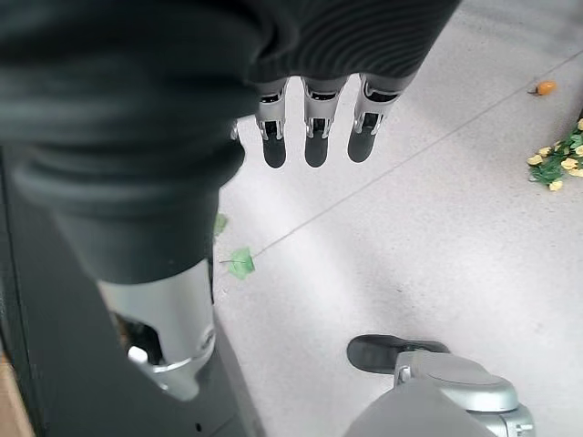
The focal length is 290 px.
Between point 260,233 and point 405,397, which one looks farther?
point 260,233

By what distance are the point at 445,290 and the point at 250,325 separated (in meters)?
0.397

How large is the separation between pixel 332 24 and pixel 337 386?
0.603 meters

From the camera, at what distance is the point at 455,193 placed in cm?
60.1

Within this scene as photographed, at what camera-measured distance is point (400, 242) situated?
599 millimetres

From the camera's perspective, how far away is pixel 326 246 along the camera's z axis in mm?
629

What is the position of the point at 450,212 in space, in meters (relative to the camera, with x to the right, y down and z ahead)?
(0.355, -0.040, 0.594)

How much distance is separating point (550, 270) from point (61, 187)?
0.720 m

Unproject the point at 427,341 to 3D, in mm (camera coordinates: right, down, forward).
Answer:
(281, 206, 541)

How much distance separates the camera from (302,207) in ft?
2.196

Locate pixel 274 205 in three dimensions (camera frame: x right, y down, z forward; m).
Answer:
(-0.007, -0.064, 0.687)

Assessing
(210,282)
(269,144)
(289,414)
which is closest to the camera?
(210,282)

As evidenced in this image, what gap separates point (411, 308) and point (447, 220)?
0.639 ft

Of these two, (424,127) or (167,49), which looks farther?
(424,127)

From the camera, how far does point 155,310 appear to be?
0.067 metres

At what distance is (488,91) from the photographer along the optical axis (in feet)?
2.135

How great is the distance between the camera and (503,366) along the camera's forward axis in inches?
19.81

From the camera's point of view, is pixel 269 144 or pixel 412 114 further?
pixel 412 114

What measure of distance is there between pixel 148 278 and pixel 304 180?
647mm

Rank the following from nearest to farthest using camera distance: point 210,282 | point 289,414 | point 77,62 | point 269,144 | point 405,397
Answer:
1. point 77,62
2. point 210,282
3. point 269,144
4. point 405,397
5. point 289,414

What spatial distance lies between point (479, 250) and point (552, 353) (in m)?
0.204

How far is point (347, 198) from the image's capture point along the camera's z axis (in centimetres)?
65.0

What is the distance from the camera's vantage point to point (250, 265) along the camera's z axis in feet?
2.104
